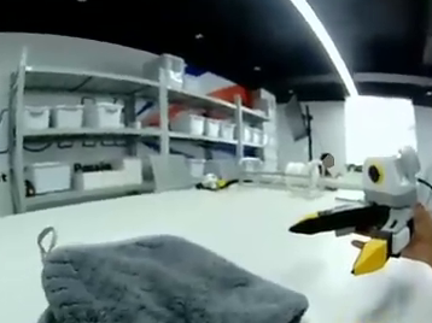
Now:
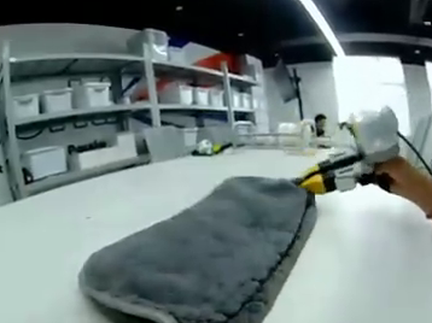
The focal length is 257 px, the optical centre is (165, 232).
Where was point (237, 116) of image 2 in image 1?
[246, 150]
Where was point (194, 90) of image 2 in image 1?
[206, 121]
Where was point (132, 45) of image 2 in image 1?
[148, 69]
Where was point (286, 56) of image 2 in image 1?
[300, 93]
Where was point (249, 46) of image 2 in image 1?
[264, 81]
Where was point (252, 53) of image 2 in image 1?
[267, 88]
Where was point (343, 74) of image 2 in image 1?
[354, 114]
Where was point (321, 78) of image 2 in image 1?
[332, 118]
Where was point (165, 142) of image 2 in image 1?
[171, 171]
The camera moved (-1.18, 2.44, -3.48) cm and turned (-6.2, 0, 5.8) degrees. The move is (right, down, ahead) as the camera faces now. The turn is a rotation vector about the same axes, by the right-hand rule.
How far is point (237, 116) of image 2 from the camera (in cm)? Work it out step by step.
Match in image 1: (246, 150)
Lens distortion: too large to triangulate
Depth by eye: about 429.8 cm
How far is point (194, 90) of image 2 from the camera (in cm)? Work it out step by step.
Match in image 1: (206, 121)
Lens distortion: too large to triangulate
Depth by eye: about 292.9 cm
